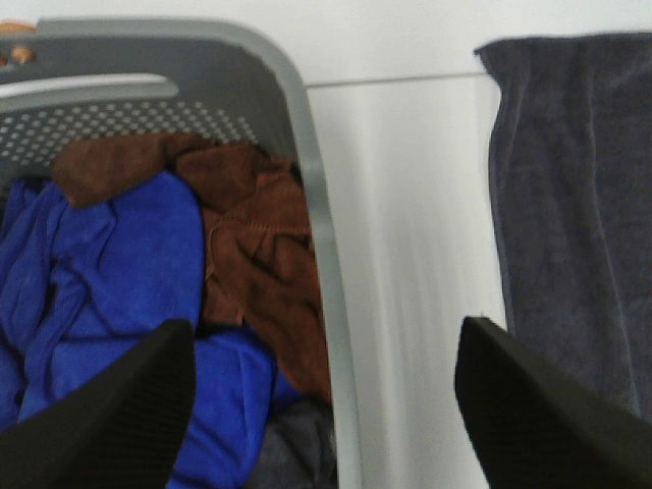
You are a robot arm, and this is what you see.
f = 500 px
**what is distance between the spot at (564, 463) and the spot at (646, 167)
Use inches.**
16.0 in

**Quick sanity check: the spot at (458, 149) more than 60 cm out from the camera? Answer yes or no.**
No

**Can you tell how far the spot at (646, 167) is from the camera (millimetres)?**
405 mm

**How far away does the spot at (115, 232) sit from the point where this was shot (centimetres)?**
30.6 cm

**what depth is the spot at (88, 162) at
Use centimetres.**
29.2 cm

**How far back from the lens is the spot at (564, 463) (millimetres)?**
74 mm

